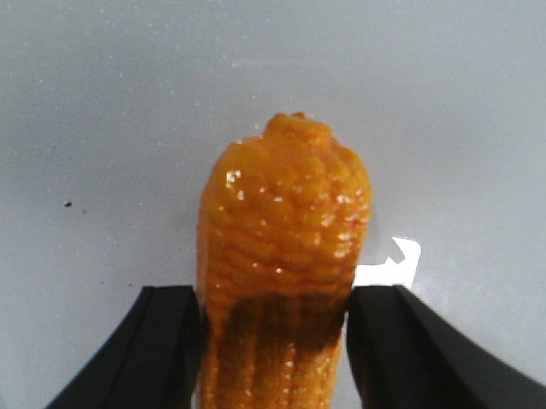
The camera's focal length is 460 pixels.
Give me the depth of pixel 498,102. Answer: 14.2 centimeters
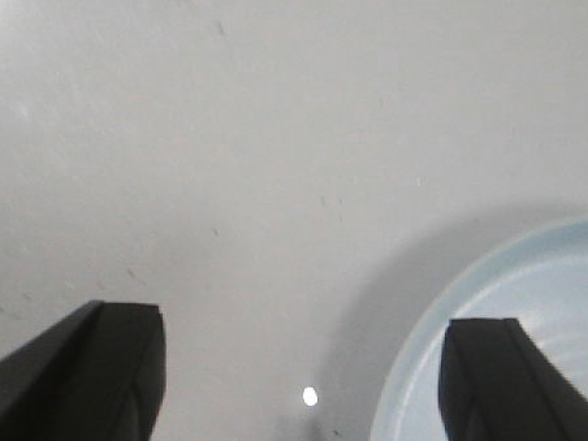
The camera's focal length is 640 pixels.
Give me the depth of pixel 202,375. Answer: 21.4 centimeters
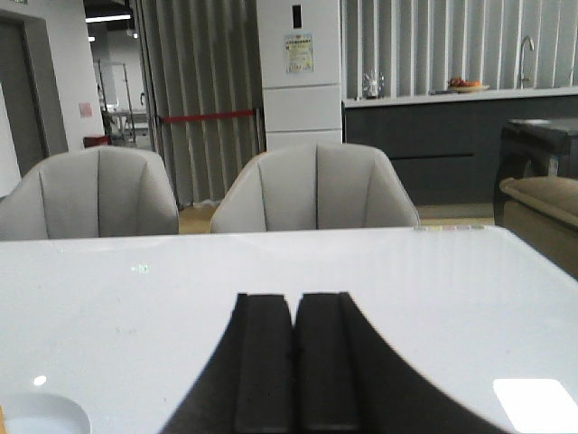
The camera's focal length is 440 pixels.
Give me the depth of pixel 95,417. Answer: 42.9 centimeters
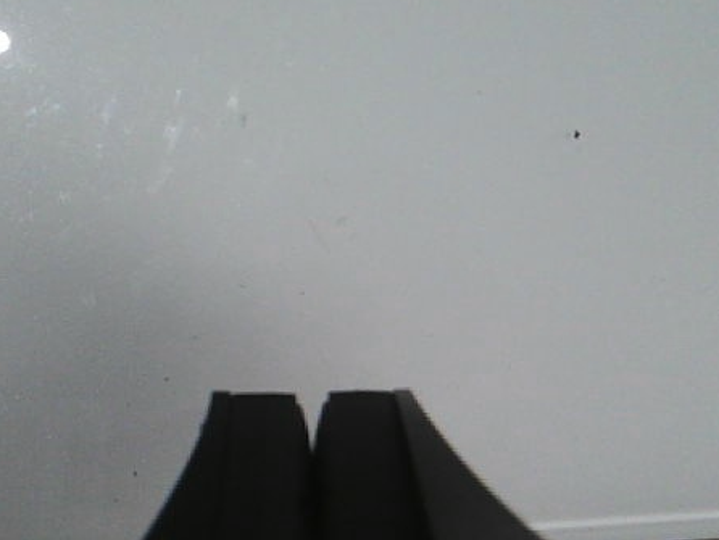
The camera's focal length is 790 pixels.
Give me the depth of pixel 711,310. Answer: 35.9 centimeters
